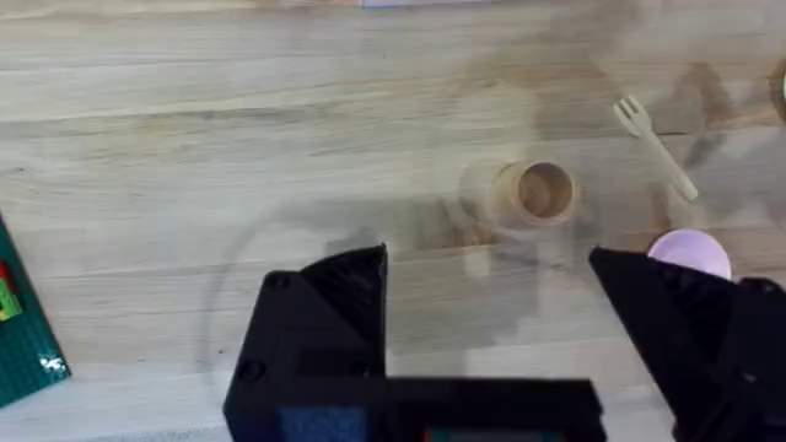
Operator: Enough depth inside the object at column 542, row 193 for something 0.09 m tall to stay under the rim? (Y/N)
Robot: N
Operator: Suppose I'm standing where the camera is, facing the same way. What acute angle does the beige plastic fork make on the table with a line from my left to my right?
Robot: 50°
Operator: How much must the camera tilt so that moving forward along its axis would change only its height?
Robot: 5°
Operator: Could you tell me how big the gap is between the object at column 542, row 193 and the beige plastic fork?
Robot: 0.10 m
